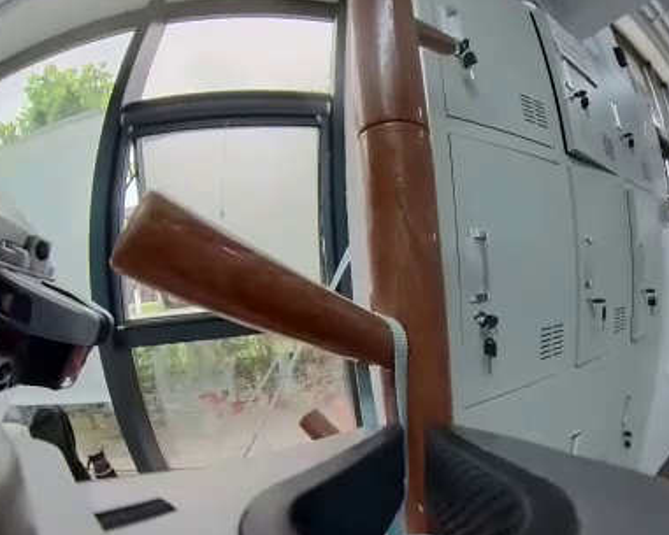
which farther the spot at (557, 102) vs the spot at (450, 249)	The spot at (557, 102)
the spot at (625, 137) z distance from camera	44.1 centimetres
camera-nearest of the spot at (460, 148) and the spot at (315, 225)	The spot at (460, 148)
distance camera to the spot at (511, 356)	34.8 centimetres
